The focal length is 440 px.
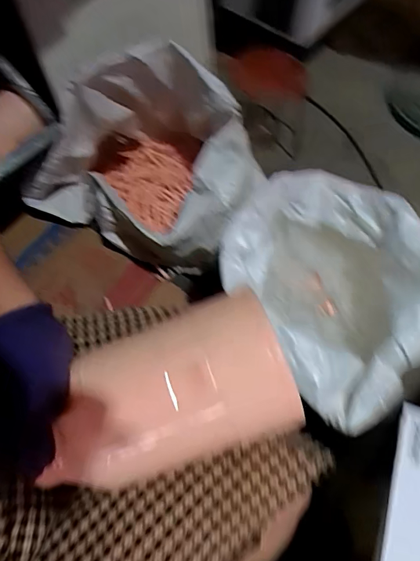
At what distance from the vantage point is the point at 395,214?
724 mm

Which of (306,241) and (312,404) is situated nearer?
(312,404)

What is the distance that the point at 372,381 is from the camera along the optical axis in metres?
0.634

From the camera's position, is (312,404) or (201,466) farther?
(312,404)

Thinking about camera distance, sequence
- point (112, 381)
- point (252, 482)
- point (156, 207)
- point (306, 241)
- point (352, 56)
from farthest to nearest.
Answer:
point (352, 56) > point (156, 207) > point (306, 241) > point (252, 482) > point (112, 381)

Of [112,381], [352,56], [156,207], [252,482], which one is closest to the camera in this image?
[112,381]

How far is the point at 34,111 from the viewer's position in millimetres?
949

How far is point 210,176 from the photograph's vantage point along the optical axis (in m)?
0.871

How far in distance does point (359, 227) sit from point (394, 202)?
0.242ft

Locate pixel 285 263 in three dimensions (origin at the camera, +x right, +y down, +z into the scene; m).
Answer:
(0.139, -0.031, 0.810)

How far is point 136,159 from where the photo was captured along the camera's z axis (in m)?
1.127

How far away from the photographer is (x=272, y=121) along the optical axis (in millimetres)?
1532

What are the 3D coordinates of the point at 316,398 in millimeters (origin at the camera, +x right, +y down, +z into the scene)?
(160, 177, 657)

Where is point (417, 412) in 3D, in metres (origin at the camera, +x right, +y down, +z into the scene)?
(0.205, 0.131, 0.433)

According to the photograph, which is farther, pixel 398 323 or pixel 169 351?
pixel 398 323

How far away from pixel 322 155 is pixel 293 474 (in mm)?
1279

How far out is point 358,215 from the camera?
75.9 centimetres

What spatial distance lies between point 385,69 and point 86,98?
1090 millimetres

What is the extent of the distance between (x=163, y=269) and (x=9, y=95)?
497 millimetres

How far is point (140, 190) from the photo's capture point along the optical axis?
108.8cm

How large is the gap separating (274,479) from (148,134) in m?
0.962

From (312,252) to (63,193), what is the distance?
61.9 cm

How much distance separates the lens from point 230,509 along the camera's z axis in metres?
0.403
